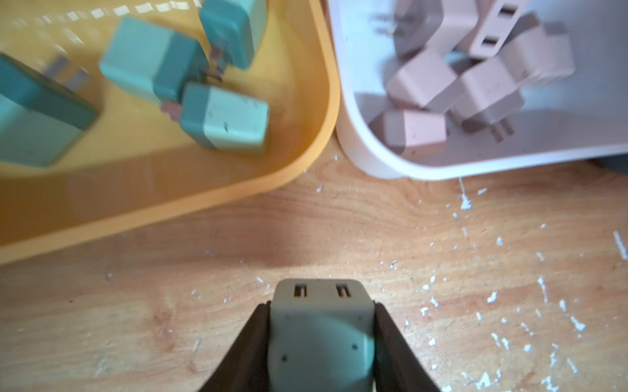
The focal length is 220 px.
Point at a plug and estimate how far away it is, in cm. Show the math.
Location: (321, 340)
Edge pixels: (269, 335), (373, 335)
Size in pixels = 373 - 269 = 104 px
True size ~ 3.6 cm
Depth = focal length * true size / size in pixels = 220 * 3.6 / 104 = 7.6 cm
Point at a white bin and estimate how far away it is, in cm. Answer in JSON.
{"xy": [570, 123], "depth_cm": 19.6}
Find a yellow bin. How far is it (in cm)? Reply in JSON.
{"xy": [134, 176], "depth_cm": 14.8}
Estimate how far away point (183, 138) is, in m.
0.16
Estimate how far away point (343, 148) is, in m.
0.17
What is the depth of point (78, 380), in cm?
13.3
